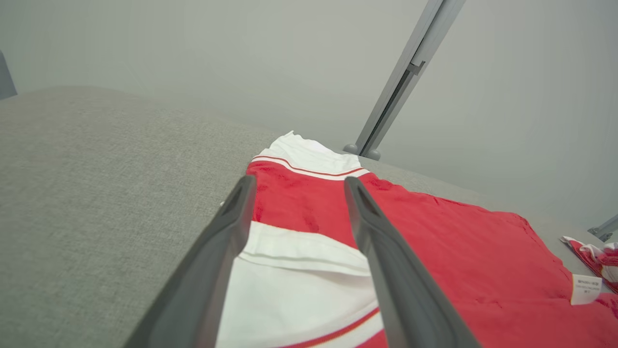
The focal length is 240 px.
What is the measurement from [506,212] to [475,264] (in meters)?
0.188

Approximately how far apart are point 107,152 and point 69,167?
0.114 feet

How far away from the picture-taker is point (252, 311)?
14.5cm

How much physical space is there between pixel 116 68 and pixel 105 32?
3.34 inches

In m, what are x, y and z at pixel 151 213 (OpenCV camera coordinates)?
(-0.125, 0.038, 0.186)

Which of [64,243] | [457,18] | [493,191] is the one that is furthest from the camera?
[493,191]

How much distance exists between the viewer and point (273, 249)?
0.184 meters

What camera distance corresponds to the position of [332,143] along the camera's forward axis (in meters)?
0.687

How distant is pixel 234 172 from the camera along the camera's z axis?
0.256 metres

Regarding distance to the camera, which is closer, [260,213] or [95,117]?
[260,213]

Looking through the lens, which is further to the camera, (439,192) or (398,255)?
(439,192)

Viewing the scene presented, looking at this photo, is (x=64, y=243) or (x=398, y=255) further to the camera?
(x=64, y=243)

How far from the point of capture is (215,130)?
32.6 centimetres

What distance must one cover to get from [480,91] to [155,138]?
0.712 meters

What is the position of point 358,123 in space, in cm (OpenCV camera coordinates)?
(14.1, -12.0, 65.0)

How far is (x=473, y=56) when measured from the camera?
54.2cm

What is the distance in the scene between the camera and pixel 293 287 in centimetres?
16.7

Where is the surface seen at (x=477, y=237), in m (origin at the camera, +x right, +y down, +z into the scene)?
(0.212, 0.088, 0.287)

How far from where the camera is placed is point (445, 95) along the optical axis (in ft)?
1.971

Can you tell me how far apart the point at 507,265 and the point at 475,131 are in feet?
1.674

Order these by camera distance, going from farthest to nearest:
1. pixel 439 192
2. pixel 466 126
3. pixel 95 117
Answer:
pixel 466 126 > pixel 439 192 > pixel 95 117

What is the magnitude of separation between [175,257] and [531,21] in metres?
0.777

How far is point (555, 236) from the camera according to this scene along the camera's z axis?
36.8 centimetres
